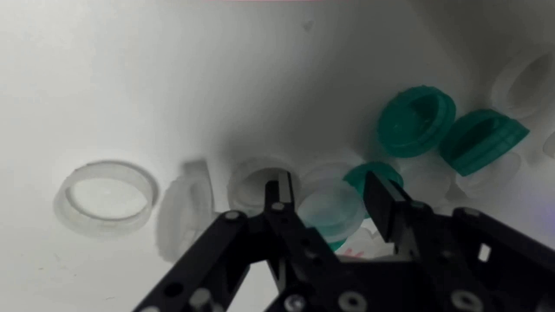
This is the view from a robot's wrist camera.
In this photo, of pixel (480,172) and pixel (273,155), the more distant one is pixel (480,172).
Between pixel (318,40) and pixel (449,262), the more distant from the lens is pixel (318,40).
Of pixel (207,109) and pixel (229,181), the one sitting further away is pixel (229,181).
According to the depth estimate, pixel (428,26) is 135 millimeters from the camera.
